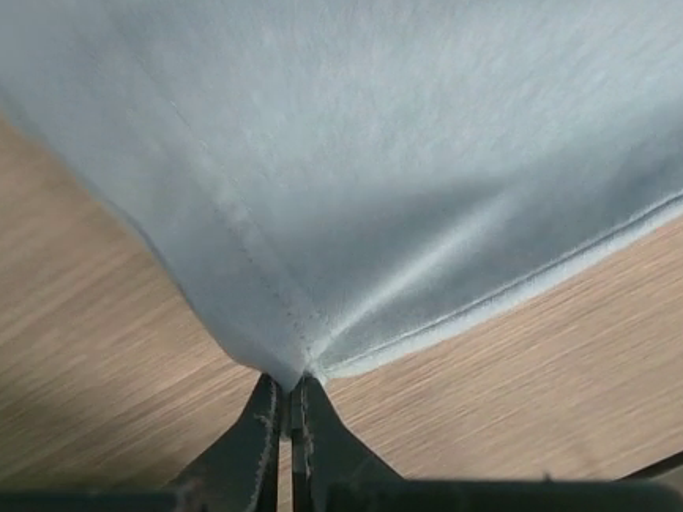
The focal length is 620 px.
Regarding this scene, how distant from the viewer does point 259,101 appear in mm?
126

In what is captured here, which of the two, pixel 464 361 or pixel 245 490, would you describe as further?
pixel 464 361

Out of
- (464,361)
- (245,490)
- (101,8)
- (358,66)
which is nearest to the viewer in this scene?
(245,490)

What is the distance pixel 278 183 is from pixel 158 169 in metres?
0.027

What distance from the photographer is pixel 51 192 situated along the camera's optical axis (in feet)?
0.413

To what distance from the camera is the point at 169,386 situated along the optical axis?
17.7 cm

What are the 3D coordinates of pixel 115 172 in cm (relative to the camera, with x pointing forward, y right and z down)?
(12.7, -4.7, -1.7)

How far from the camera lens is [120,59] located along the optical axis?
0.113 meters

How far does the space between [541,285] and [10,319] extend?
145 mm

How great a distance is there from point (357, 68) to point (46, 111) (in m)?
0.060

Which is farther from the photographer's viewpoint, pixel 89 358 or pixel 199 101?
pixel 89 358

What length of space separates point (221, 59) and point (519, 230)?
0.093 m

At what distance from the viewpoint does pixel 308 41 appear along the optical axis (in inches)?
4.75

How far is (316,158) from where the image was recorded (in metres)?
0.139

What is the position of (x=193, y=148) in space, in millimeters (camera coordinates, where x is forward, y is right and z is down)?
(129, -31, -22)

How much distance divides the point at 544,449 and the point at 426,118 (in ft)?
0.637

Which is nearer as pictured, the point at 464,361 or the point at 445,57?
the point at 445,57

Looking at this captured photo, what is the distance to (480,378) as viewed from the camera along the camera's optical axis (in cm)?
22.1

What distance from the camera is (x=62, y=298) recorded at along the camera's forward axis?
0.474 feet

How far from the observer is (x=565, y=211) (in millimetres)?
171

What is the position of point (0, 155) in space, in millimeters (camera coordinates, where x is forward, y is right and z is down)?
(118, -66, -20)

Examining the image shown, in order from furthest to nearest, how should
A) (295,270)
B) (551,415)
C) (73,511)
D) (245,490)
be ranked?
(551,415) > (295,270) > (245,490) > (73,511)

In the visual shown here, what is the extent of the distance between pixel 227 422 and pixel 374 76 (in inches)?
4.77
